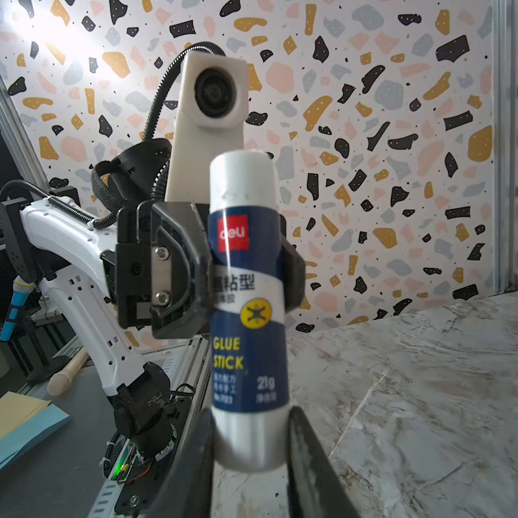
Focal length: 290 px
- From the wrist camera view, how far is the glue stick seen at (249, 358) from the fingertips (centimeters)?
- 2.7cm.
